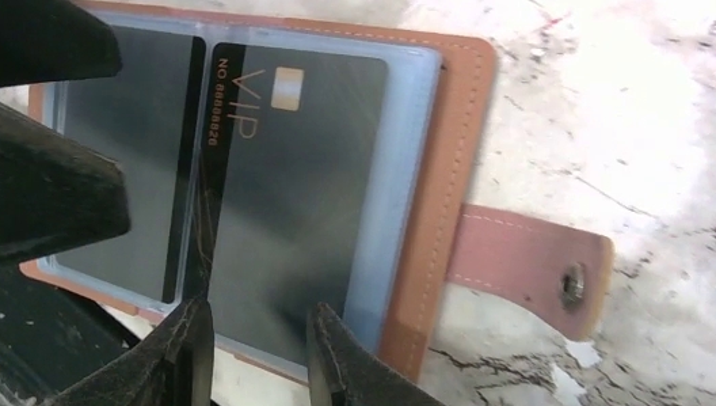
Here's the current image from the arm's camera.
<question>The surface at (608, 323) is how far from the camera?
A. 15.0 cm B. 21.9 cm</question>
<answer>A</answer>
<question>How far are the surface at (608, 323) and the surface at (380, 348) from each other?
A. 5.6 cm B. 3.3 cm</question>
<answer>A</answer>
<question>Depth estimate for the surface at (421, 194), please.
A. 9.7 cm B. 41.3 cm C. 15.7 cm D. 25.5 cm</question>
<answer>C</answer>
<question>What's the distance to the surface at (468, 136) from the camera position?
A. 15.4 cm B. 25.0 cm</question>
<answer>A</answer>
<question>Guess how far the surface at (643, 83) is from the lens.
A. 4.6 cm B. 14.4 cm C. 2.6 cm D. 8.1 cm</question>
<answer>B</answer>
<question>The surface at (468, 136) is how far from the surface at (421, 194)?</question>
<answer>1.9 cm.</answer>
